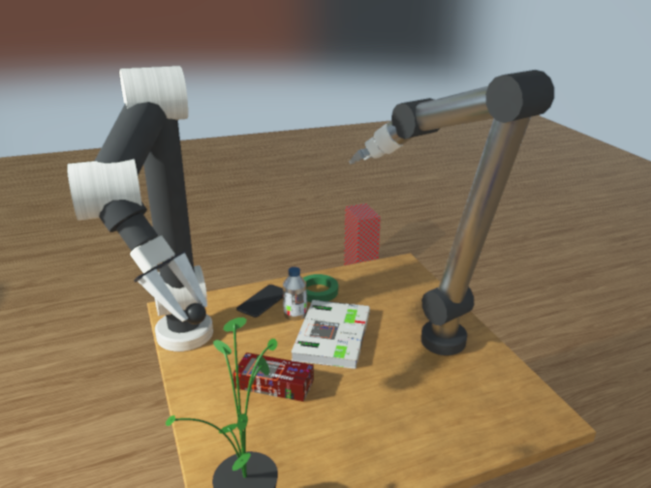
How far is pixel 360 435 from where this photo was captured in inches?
46.44

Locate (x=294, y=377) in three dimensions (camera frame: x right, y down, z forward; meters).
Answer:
(-0.065, 0.285, 1.267)

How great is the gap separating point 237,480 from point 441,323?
0.600 metres

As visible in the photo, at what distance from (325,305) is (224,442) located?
1.584 ft

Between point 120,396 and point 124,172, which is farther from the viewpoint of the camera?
point 120,396

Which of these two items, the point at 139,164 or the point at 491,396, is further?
the point at 491,396

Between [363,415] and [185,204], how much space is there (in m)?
0.587

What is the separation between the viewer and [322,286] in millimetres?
1679

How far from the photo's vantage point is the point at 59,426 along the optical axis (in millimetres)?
2492

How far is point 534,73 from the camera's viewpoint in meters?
1.048

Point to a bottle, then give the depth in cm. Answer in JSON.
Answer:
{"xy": [294, 295], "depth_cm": 149.4}

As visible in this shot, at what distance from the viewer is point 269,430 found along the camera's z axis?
1195 millimetres

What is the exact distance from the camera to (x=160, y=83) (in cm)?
112.7

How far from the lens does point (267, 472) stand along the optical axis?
3.224 feet

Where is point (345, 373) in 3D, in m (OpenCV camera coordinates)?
(0.046, 0.296, 1.346)

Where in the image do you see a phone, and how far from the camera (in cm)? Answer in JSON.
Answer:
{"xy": [261, 301], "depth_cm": 159.5}

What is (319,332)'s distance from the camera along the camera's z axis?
1.442 m

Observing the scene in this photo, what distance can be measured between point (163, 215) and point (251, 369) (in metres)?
0.379

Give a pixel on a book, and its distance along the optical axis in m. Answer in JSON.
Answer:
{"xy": [331, 334], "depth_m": 1.435}
